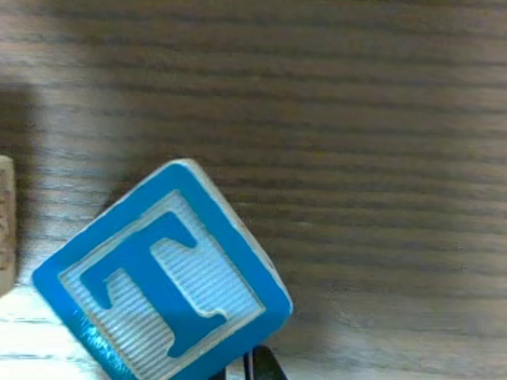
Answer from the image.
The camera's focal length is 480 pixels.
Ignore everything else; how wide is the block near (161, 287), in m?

0.033 m

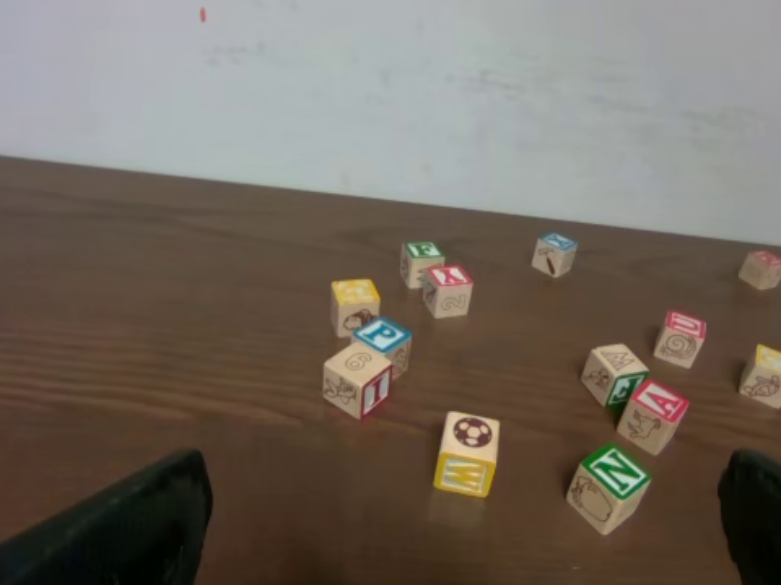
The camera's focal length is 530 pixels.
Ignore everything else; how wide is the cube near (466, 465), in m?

0.030 m

